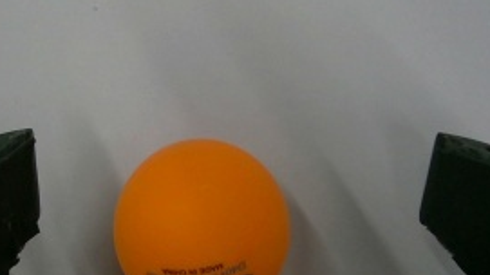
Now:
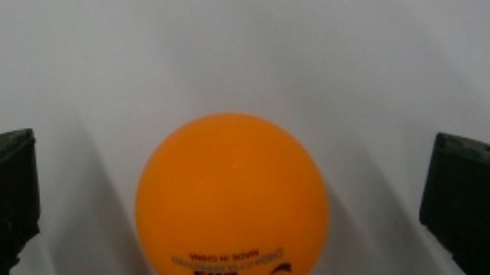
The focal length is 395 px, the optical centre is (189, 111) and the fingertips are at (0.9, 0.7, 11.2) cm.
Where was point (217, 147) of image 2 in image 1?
[188, 170]
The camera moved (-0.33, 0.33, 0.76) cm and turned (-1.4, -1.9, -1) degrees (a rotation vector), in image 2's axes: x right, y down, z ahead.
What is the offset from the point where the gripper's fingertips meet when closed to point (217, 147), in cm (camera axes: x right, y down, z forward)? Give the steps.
In image 1: (188, 170)
Lens distortion: small
Without the rotation = (188, 170) rotated by (1.4, 1.9, 1) degrees = (200, 160)
Shift in x = 200 - 217 = -17 px
Pixels from centre = 200 - 189 = 11 px
Depth = (focal length * move right - pixels from centre * move ahead) / shift = (395 * (-0.33) - 11 * 0.76) / (-17) = (-130.35 - 8.36) / (-17) = -138.71 / (-17) = 8.2 cm
Right of the camera = (x - centre x) * depth / focal length = (217 - 189) * 8.2 / 395 = 0.6 cm
Down from the camera = (y - centre y) * depth / focal length = (147 - 111) * 8.2 / 395 = 0.7 cm
Offset = (right, down, depth) - fingertips = (0.6, 0.7, 8.2) - (0.9, 0.7, 11.2) = (-0.3, 0.0, -3.0) cm
Between the fingers? maybe
